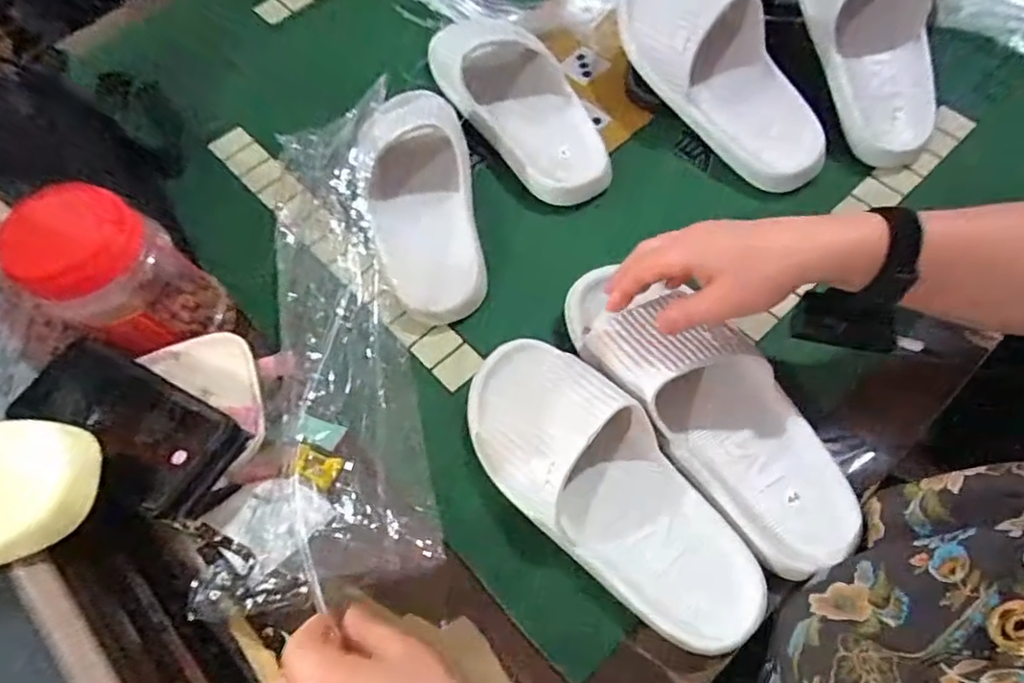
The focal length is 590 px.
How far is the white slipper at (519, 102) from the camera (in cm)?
58.4
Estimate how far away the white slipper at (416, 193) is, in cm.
53.6
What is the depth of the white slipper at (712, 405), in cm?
44.5
